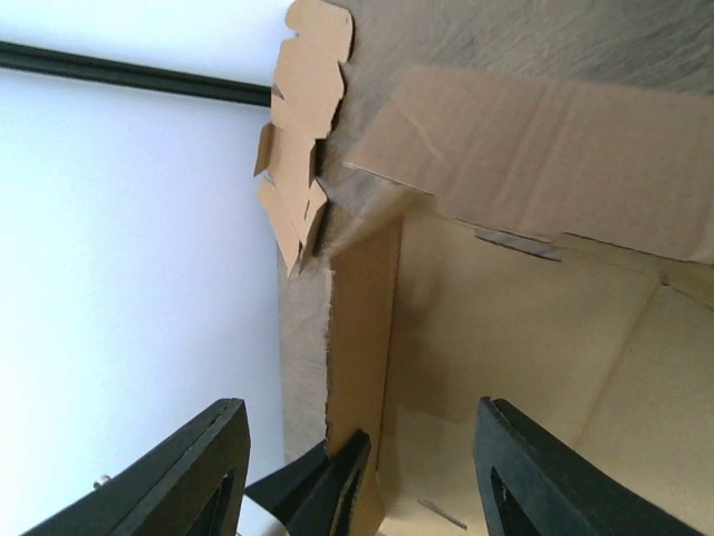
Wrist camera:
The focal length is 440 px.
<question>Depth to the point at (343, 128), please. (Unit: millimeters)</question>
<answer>Approximately 472 mm</answer>
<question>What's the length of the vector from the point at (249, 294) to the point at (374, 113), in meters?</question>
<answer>Approximately 0.451 m</answer>
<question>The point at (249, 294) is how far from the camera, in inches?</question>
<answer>Approximately 29.9 in</answer>
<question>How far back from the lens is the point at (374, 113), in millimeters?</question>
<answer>Approximately 401 mm</answer>
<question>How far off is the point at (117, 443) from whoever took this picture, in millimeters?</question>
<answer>Approximately 647 mm</answer>
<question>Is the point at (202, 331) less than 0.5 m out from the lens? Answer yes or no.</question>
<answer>No</answer>
